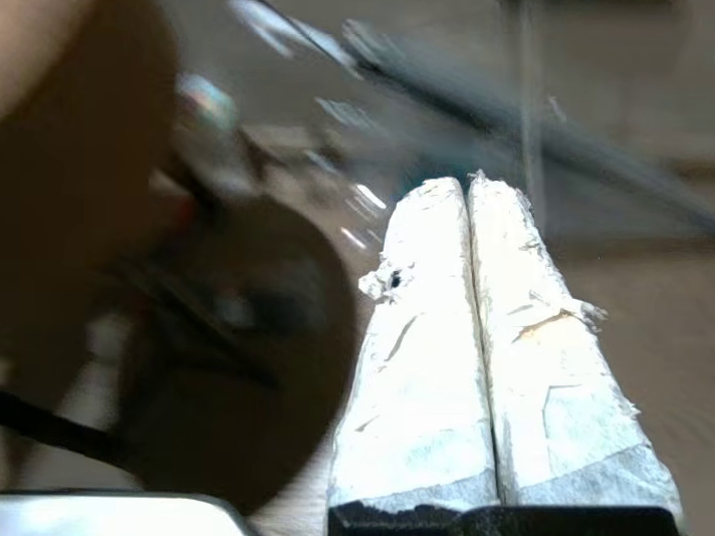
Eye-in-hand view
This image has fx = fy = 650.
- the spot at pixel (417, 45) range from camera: 703mm
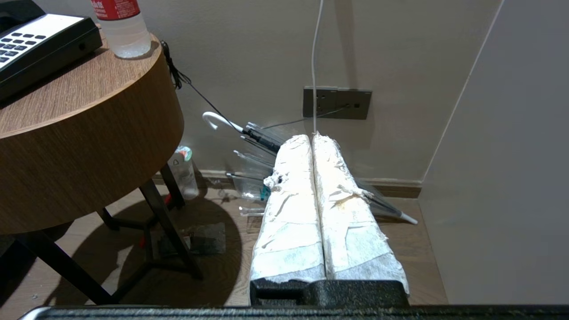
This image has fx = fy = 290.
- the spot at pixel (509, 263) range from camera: 505mm
